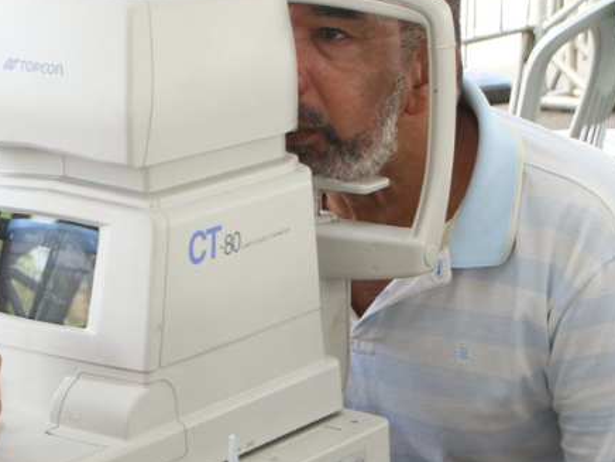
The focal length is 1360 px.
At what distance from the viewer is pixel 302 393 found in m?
1.38

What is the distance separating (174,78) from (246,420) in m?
0.34

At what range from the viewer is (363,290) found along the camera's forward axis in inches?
68.6

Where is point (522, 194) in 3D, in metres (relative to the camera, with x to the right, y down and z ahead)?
(0.25, -0.04, 1.63)

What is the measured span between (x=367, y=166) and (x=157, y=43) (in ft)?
1.61

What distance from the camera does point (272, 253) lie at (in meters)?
1.33

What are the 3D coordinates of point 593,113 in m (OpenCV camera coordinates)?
(0.83, -0.34, 4.18)

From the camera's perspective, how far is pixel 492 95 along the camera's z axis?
3.73 metres

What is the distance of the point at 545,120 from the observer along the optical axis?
6976 mm

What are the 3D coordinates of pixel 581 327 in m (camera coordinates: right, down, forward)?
(0.30, 0.11, 1.58)

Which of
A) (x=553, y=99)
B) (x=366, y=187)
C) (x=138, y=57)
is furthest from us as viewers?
(x=553, y=99)

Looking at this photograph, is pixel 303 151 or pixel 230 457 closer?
pixel 230 457

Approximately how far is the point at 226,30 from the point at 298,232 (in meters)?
0.22

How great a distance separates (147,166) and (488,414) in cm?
64

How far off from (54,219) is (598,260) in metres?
0.65

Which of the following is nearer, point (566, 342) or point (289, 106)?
point (289, 106)

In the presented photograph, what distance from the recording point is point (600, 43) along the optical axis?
404cm

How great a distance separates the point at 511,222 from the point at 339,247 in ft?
0.80

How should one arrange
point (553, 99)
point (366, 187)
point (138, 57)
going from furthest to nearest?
point (553, 99)
point (366, 187)
point (138, 57)

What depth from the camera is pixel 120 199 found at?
1.21 m

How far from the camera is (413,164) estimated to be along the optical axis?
1771 millimetres

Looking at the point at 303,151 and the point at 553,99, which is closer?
the point at 303,151

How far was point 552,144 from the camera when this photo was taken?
5.59 feet
